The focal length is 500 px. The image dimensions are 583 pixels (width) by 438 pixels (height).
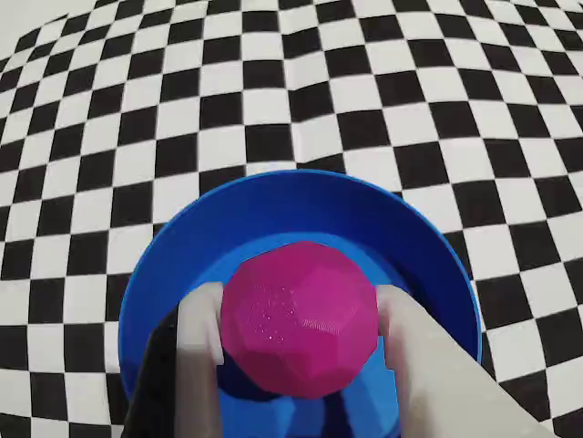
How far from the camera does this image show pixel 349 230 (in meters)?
0.178

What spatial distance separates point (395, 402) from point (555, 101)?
0.164 meters

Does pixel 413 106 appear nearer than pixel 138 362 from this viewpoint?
No

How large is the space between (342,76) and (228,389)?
0.144m

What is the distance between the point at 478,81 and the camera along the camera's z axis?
22.2 centimetres

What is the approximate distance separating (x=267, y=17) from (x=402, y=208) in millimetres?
154

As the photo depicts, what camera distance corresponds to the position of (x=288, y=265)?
0.347 ft

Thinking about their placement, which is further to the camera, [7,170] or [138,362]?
[7,170]

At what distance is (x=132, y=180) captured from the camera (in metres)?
0.201

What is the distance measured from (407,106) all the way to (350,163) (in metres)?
0.039

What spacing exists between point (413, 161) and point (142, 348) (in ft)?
0.415

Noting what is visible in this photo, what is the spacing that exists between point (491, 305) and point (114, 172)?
0.166m

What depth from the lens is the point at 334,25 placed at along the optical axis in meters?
0.240

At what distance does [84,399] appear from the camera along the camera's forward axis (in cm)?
15.6

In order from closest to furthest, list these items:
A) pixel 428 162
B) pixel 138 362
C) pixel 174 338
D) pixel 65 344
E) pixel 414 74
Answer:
pixel 174 338 → pixel 138 362 → pixel 65 344 → pixel 428 162 → pixel 414 74

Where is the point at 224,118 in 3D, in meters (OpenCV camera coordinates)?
(-0.045, -0.043, 0.214)

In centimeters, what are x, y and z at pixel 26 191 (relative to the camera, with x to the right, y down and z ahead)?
(-14.6, -1.2, 20.1)

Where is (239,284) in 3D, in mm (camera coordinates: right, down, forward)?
(-19, 15, 107)

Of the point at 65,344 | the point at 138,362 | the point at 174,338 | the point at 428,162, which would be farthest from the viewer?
the point at 428,162

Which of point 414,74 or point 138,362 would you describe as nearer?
point 138,362

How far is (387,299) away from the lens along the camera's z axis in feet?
0.364

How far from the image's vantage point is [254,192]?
0.514ft

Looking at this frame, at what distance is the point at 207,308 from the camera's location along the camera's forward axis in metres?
0.108
